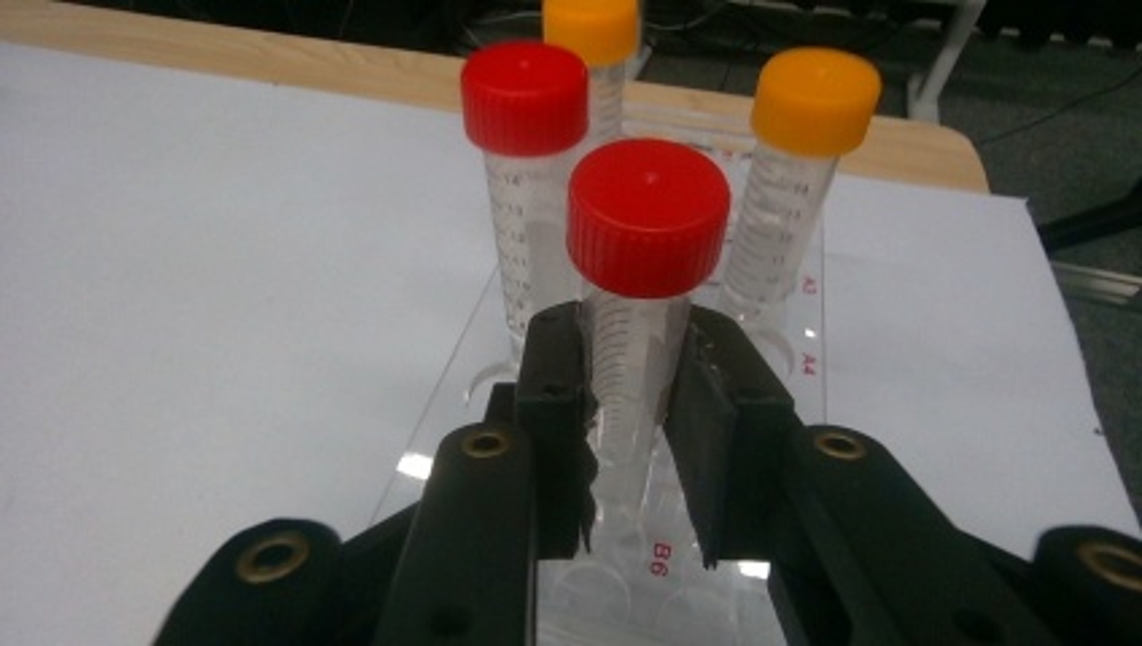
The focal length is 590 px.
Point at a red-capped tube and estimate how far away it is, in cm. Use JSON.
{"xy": [642, 270], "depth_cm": 6.0}
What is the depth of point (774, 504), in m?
0.076
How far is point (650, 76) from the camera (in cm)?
159.6
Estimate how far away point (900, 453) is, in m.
0.188
